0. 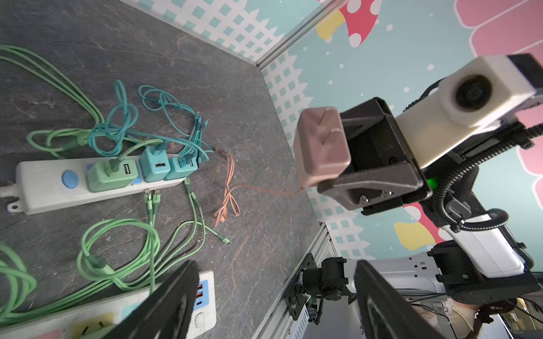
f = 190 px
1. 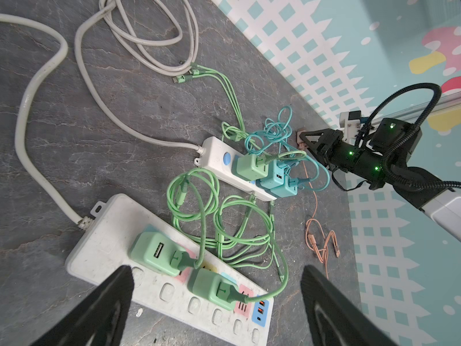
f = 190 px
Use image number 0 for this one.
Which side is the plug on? Left.
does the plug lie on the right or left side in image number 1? Left.
